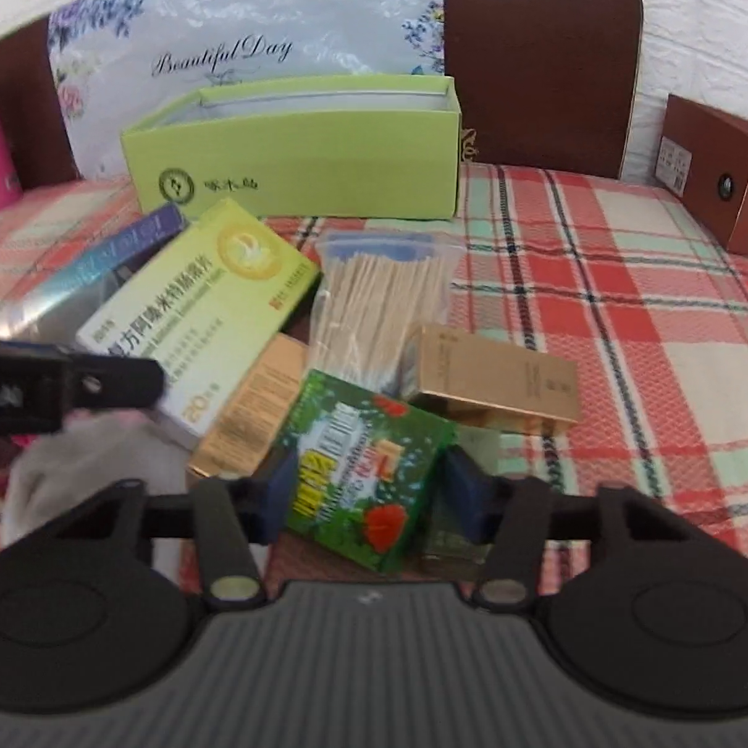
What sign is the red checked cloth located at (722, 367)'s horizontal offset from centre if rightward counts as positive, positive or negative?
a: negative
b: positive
b
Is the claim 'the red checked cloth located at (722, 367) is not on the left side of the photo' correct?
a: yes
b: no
a
